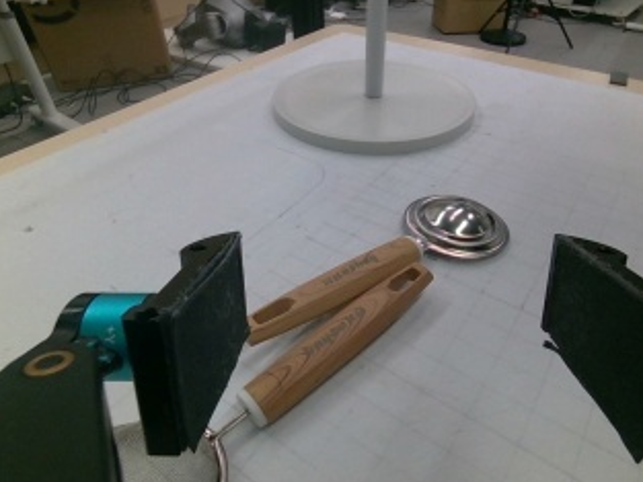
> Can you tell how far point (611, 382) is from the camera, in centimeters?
7.6 cm
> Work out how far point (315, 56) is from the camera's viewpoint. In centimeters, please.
59.0 cm
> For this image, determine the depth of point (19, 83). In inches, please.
77.4 in
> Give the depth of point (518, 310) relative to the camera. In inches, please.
9.9 in
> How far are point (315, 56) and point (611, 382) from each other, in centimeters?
58.3 cm
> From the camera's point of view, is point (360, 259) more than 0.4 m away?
no
